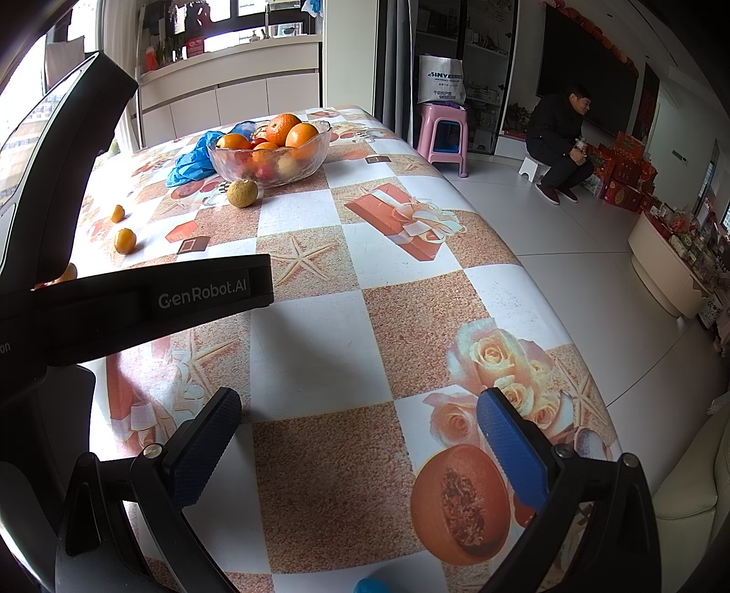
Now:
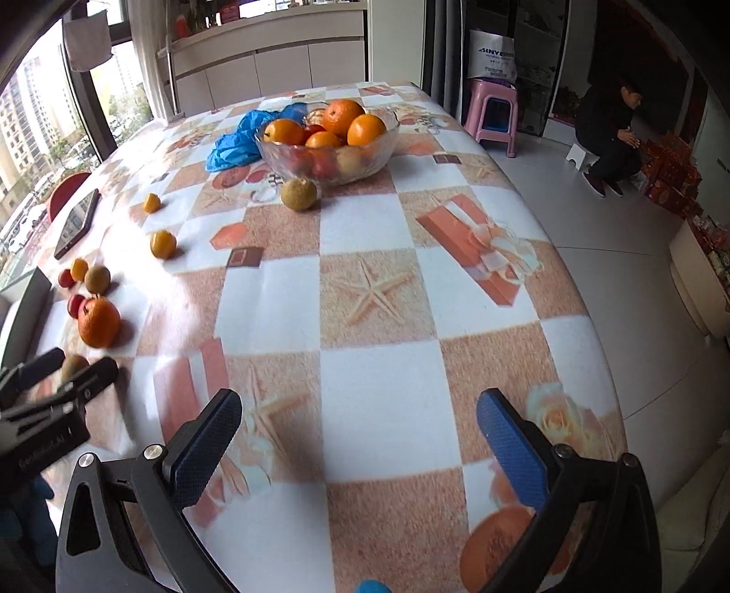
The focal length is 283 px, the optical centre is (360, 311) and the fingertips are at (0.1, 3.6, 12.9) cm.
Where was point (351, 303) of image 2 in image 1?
[282, 269]
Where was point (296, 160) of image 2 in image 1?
[240, 163]
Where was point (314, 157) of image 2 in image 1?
[257, 162]
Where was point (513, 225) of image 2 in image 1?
[437, 200]
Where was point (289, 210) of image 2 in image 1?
[234, 207]
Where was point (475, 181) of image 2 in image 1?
[402, 173]
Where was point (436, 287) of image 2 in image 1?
[360, 251]
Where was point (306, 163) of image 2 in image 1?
[250, 167]
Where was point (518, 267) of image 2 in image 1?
[439, 231]
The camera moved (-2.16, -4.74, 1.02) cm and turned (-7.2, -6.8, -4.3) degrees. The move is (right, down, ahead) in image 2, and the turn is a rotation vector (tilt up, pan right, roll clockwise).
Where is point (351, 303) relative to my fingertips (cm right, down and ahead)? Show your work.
In image 1: (282, 269)
Lens distortion: small
With the camera's turn undone = (282, 269) rotated by (7.2, 6.8, 4.3) degrees = (320, 229)
Shift in y = 229 - 303 = -74 px
Pixels from centre = 229 - 311 = -82 px
Depth = (focal length * move down - pixels from centre * move ahead) / shift = (283 * (-4.74) - (-82) * 1.02) / (-74) = (-1341.42 - (-83.64)) / (-74) = -1257.78 / (-74) = 17.0 cm
Right of the camera = (x - centre x) * depth / focal length = (351 - 360) * 17.0 / 283 = -0.5 cm
Down from the camera = (y - centre y) * depth / focal length = (303 - 311) * 17.0 / 283 = -0.5 cm
Offset = (right, down, depth) - fingertips = (-0.5, -0.5, 17.0) - (0.1, 3.6, 12.9) = (-0.6, -4.1, 4.1) cm
Between the fingers? no
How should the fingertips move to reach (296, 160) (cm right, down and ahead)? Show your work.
In image 1: (240, 163)
Lens distortion: too large to triangulate
Estimated depth ≈ 18.6 cm
Right of the camera ≈ -4.8 cm
Down from the camera ≈ -11.3 cm
Offset = (right, down, depth) - fingertips = (-4.8, -11.3, 18.6) - (0.1, 3.6, 12.9) = (-4.9, -14.9, 5.7) cm
Between the fingers? no
